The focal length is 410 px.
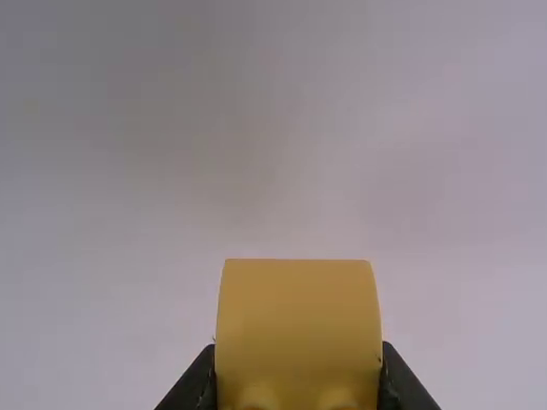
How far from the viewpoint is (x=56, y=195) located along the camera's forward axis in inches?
5.33

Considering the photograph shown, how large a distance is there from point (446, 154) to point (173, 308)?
121mm

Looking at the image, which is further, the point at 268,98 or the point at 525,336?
the point at 525,336

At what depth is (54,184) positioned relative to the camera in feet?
0.439

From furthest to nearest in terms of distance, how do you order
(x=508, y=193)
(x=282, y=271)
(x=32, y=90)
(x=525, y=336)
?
1. (x=525, y=336)
2. (x=508, y=193)
3. (x=32, y=90)
4. (x=282, y=271)

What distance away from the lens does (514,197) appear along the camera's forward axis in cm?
16.7

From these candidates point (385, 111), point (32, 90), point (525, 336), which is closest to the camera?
point (32, 90)

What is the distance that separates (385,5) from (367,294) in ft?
0.308

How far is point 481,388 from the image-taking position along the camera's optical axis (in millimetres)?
218

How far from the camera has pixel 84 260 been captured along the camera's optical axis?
14.6 centimetres

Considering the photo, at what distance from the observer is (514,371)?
0.217 metres

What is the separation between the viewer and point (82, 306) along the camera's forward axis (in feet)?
0.505

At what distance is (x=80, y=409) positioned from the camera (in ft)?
0.573

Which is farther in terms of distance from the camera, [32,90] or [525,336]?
[525,336]

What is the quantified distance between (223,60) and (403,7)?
0.193 ft

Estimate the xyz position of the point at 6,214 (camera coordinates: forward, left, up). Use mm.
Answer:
(135, 87, -3)

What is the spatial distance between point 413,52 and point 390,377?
0.107 metres

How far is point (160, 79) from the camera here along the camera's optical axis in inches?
4.97

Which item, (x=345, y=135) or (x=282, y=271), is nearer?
(x=282, y=271)

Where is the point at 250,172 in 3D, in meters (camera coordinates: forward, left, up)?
(0.143, 0.008, 0.011)

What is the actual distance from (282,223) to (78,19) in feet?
0.296

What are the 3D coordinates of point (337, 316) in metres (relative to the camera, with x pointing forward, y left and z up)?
(0.079, -0.012, -0.022)

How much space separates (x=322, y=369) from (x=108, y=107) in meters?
0.099
